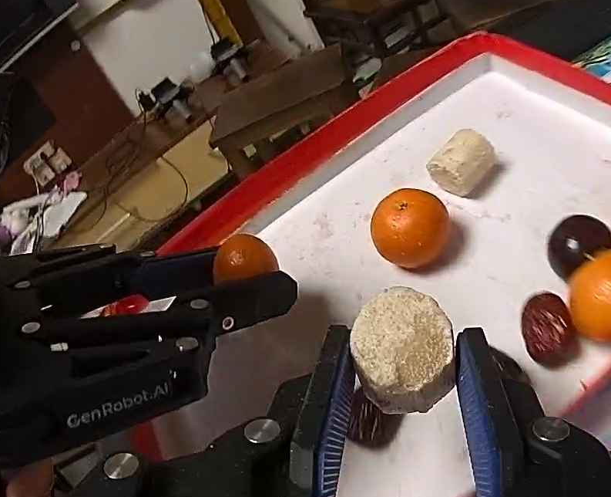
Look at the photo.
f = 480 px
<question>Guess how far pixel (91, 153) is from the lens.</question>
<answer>about 193.9 centimeters</answer>
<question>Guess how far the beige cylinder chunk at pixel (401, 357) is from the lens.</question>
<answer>about 11.1 centimeters</answer>
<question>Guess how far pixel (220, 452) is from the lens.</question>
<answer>about 7.9 centimeters</answer>
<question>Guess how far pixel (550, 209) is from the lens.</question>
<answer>about 20.7 centimeters</answer>
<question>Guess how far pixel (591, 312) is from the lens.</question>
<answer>about 14.7 centimeters</answer>
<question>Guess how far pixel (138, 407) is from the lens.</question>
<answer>about 12.6 centimeters</answer>
